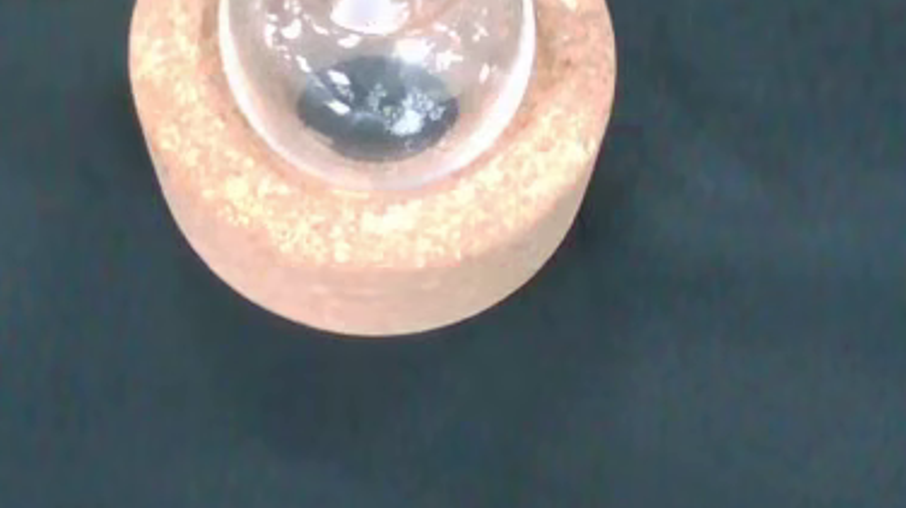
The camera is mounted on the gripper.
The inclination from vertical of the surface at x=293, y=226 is 79 deg.
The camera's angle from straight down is 23 deg.
